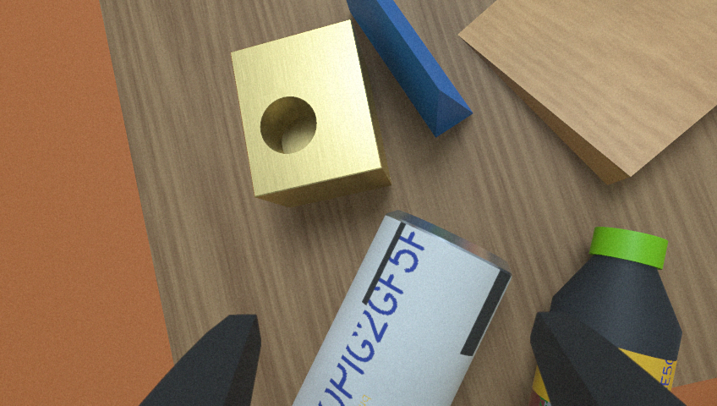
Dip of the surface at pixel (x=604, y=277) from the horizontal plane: 48 degrees
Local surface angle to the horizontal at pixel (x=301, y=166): 0 degrees
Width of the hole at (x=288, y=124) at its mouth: 3 cm
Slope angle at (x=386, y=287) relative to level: 29 degrees
